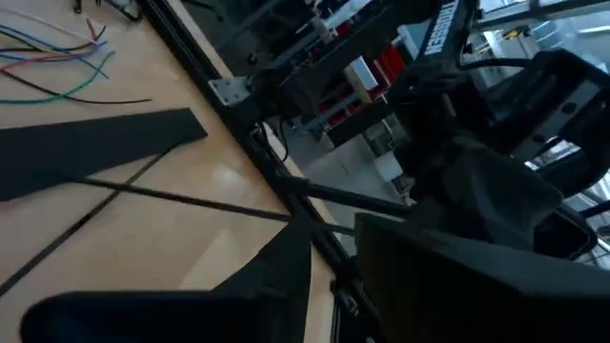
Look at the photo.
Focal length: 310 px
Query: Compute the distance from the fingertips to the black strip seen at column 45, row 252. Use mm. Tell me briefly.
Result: Around 225 mm, I'd say.
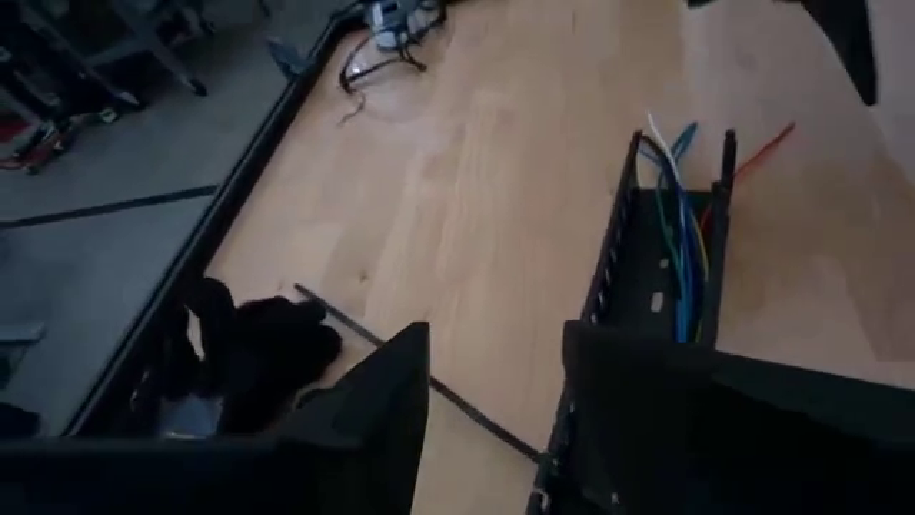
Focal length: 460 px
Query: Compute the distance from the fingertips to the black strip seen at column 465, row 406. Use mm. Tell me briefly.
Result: Around 139 mm, I'd say.
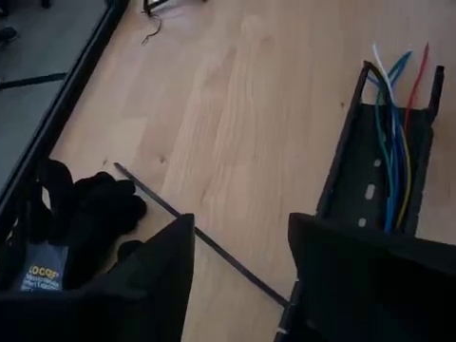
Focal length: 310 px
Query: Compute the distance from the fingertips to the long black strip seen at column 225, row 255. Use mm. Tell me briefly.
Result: Around 134 mm, I'd say.
